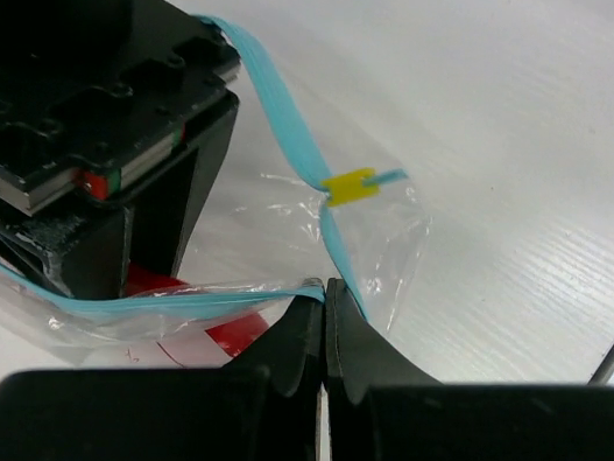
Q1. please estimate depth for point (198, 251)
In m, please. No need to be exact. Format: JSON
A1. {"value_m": 0.23}

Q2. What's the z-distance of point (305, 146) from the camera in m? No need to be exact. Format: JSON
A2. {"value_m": 0.23}

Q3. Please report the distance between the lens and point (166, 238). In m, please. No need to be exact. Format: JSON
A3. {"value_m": 0.16}

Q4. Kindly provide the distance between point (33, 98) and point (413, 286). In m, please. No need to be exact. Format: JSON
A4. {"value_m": 0.17}

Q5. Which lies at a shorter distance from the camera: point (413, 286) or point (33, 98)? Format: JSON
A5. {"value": "point (33, 98)"}

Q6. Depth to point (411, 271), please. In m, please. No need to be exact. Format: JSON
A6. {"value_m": 0.22}

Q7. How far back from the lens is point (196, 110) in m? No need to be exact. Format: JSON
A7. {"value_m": 0.12}

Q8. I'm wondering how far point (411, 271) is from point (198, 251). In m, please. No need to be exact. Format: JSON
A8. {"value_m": 0.11}

